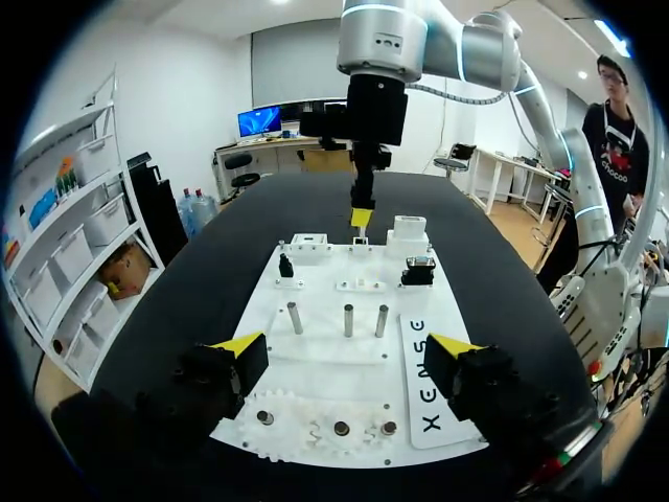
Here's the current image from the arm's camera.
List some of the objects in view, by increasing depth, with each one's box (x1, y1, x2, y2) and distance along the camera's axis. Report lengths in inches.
1. white plastic gear: [235, 390, 313, 462], 4.6 in
2. white plastic gear: [310, 404, 374, 456], 4.7 in
3. white assembly board: [211, 243, 486, 469], 6.6 in
4. metal peg: [375, 304, 389, 338], 7.3 in
5. metal peg: [287, 302, 303, 335], 7.4 in
6. metal peg: [344, 304, 353, 338], 7.5 in
7. black chair: [433, 143, 477, 179], 68.5 in
8. black chair: [225, 153, 260, 201], 75.7 in
9. computer monitor: [238, 107, 281, 138], 94.4 in

